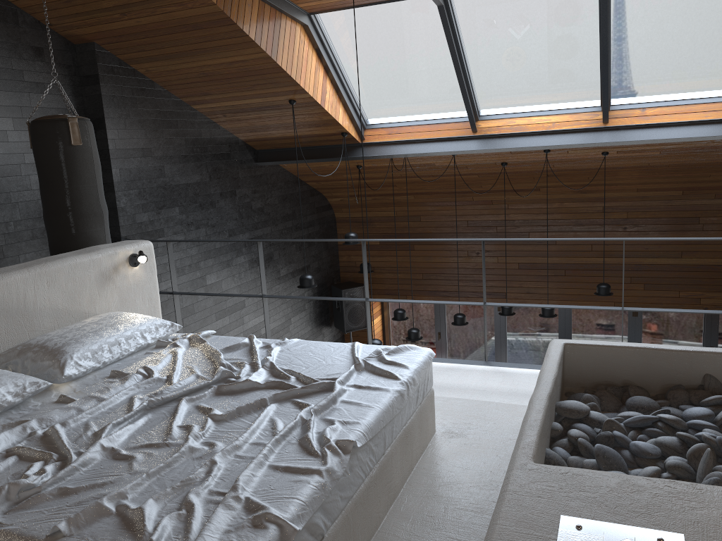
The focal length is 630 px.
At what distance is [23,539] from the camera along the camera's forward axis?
1690mm

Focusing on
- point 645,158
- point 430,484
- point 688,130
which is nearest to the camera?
point 430,484

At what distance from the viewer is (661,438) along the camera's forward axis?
8.06 feet

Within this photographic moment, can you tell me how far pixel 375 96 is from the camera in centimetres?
683

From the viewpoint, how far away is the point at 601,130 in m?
6.24

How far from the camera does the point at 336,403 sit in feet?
7.98

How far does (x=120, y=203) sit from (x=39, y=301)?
251 cm

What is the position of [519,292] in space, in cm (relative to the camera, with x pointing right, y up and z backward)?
(230, -34, -905)

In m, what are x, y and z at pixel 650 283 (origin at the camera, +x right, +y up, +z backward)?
(3.88, -0.19, -8.37)

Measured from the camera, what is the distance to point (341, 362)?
9.55 feet

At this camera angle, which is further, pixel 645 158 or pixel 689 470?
pixel 645 158

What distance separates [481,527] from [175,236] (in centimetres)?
481

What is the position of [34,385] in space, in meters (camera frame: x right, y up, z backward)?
(-1.39, -0.50, -2.66)

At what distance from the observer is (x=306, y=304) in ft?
29.5

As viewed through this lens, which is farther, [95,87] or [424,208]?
[424,208]

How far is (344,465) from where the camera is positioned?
202 cm

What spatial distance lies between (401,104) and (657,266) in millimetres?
4168

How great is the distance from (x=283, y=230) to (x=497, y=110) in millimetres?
3225

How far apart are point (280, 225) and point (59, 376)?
5572mm

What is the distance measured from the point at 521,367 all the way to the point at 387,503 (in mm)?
2288

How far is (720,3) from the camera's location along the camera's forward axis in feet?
16.7

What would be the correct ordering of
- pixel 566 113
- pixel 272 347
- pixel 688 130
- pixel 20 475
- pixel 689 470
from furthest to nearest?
pixel 566 113 > pixel 688 130 > pixel 272 347 > pixel 689 470 > pixel 20 475

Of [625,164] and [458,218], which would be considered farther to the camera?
[458,218]
